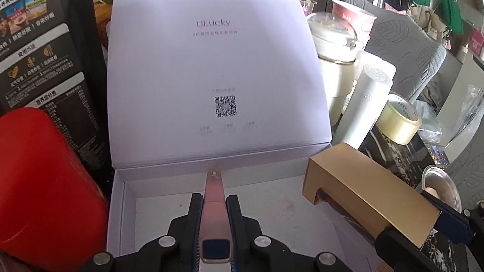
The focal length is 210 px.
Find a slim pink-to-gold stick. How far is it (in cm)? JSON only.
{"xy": [216, 236], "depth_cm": 8.5}
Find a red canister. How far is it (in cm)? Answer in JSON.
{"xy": [36, 178], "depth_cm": 8.4}
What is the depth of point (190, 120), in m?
0.19
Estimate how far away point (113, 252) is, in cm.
14.0
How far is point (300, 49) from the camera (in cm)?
19.6
